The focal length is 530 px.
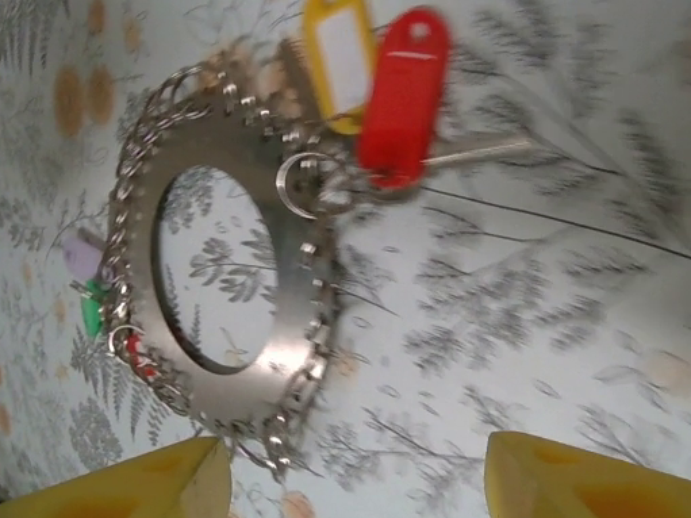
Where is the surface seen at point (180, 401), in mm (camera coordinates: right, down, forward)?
(-77, 66, 247)

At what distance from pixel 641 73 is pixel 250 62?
133 millimetres

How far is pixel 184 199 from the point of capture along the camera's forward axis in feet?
0.76

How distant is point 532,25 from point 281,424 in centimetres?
15.7

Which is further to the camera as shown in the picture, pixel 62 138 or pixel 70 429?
pixel 70 429

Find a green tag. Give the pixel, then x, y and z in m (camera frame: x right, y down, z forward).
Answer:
[91, 314], at (-0.144, 0.031, 0.298)

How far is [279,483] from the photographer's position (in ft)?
0.69

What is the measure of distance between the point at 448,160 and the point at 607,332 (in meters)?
0.06

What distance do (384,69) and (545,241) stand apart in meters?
0.07

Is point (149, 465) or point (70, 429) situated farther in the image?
point (70, 429)

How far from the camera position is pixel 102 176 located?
28.1 cm

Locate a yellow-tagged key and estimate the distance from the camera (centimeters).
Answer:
[337, 48], 16.5 centimeters

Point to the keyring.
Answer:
(300,325)

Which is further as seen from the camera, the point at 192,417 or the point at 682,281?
the point at 192,417

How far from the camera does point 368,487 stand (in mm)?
178

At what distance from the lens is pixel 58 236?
329 millimetres

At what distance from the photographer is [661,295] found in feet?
0.37

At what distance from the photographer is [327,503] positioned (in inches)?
7.58

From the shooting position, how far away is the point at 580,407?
128mm

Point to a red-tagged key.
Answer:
[404, 92]

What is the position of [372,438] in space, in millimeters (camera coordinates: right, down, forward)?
(9, 59, 174)
